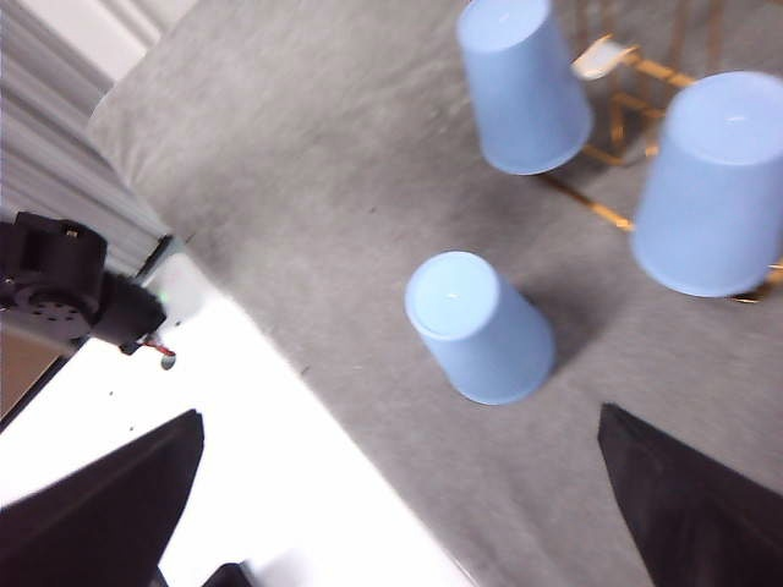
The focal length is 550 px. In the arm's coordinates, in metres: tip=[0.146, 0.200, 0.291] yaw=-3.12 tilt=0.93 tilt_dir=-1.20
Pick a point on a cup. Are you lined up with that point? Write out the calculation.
Cup: pixel (491, 341)
Where the gripper would land if lowered straight down: (585, 526)
Error right in the image ≈ -0.026 m
Error up in the image ≈ 0.093 m
Image right, in the arm's axes = (cos(yaw), sin(yaw)) = (cos(-3.12), sin(-3.12)) = (-1.000, -0.022)
Image up, in the arm's axes = (-sin(yaw), cos(yaw)) = (0.022, -1.000)
Move = error right × image right + error up × image up = -0.026 × (-1.000, -0.022) + 0.093 × (0.022, -1.000) = (0.028, -0.092) m
Target = tip + move = (0.146, 0.200) + (0.028, -0.092) = (0.174, 0.108) m
Distance to move = √(0.028² + (-0.092)²) = 0.096 m
Lined up (within 0.02 m)? 0.096 ≥ 0.02, so no
